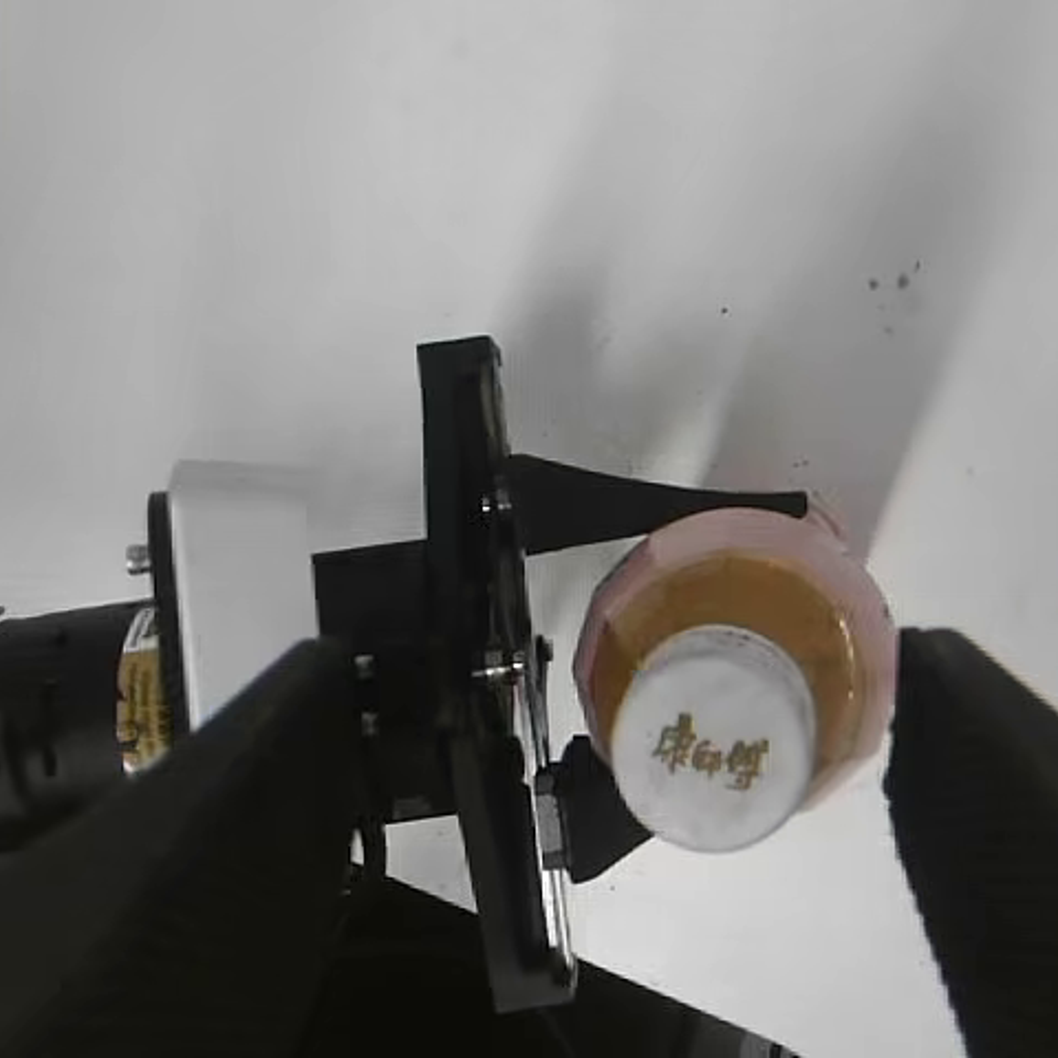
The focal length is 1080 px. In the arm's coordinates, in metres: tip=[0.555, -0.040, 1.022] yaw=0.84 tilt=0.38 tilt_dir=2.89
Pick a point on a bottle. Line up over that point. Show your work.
Bottle: pixel (737, 644)
Going straight down, the gripper lands at: (675, 631)
Gap right in the picture ~ 0.009 m
Gap up in the picture ~ -0.001 m
Picture right, in the arm's axes = (cos(yaw), sin(yaw)) = (cos(0.84), sin(0.84)) = (0.667, 0.745)
Picture up, in the arm's axes = (-sin(yaw), cos(yaw)) = (-0.745, 0.667)
Move = gap right * picture right + gap up * picture up = 0.009 * (0.667, 0.745) + (-0.001) * (-0.745, 0.667) = (0.007, 0.006) m
Target = tip + move = (0.555, -0.040) + (0.007, 0.006) = (0.562, -0.034) m
Length of the move = sqrt(0.007**2 + 0.006**2) = 0.009 m
Lined up already (within 0.02 m)? 0.009 < 0.02, so yes
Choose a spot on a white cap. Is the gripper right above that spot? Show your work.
White cap: pixel (713, 728)
Going straight down, the gripper lands at: (675, 631)
Gap right in the picture ~ 0.006 m
Gap up in the picture ~ -0.012 m
Picture right, in the arm's axes = (cos(yaw), sin(yaw)) = (cos(0.84), sin(0.84)) = (0.667, 0.745)
Picture up, in the arm's axes = (-sin(yaw), cos(yaw)) = (-0.745, 0.667)
Move = gap right * picture right + gap up * picture up = 0.006 * (0.667, 0.745) + (-0.012) * (-0.745, 0.667) = (0.013, -0.004) m
Target = tip + move = (0.555, -0.040) + (0.013, -0.004) = (0.568, -0.044) m
Length of the move = sqrt(0.013**2 + (-0.004)**2) = 0.014 m
Lined up (within 0.02 m)? 0.014 < 0.02, so yes
